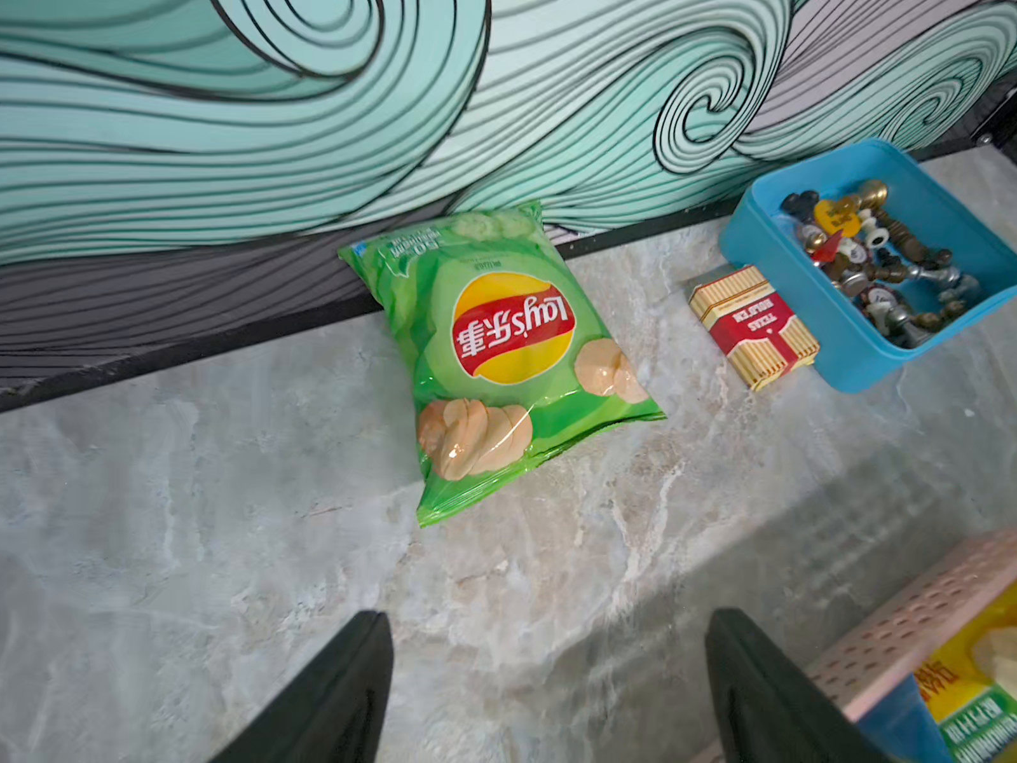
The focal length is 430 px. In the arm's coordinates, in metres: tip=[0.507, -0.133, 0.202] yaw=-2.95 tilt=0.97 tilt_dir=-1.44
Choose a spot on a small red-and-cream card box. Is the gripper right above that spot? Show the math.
Small red-and-cream card box: at (755, 323)
Where the gripper would land: (524, 635)
Error right in the image ≈ 0.187 m
Error up in the image ≈ 0.213 m
Image right, in the arm's axes = (cos(yaw), sin(yaw)) = (cos(-2.95), sin(-2.95)) = (-0.982, -0.190)
Image up, in the arm's axes = (-sin(yaw), cos(yaw)) = (0.190, -0.982)
Move = error right × image right + error up × image up = 0.187 × (-0.982, -0.190) + 0.213 × (0.190, -0.982) = (-0.143, -0.245) m
Goal = tip + move = (0.507, -0.133) + (-0.143, -0.245) = (0.364, -0.378) m
Distance to move = √((-0.143)² + (-0.245)²) = 0.284 m
Lined up (within 0.02 m)? 0.284 ≥ 0.02, so no
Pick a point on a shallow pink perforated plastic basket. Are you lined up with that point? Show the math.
Shallow pink perforated plastic basket: at (936, 595)
Where the gripper would land: (524, 635)
Error right in the image ≈ 0.243 m
Error up in the image ≈ 0.018 m
Image right, in the arm's axes = (cos(yaw), sin(yaw)) = (cos(-2.95), sin(-2.95)) = (-0.982, -0.190)
Image up, in the arm's axes = (-sin(yaw), cos(yaw)) = (0.190, -0.982)
Move = error right × image right + error up × image up = 0.243 × (-0.982, -0.190) + 0.018 × (0.190, -0.982) = (-0.235, -0.064) m
Goal = tip + move = (0.507, -0.133) + (-0.235, -0.064) = (0.272, -0.197) m
Distance to move = √((-0.235)² + (-0.064)²) = 0.244 m
Lined up (within 0.02 m)? 0.244 ≥ 0.02, so no
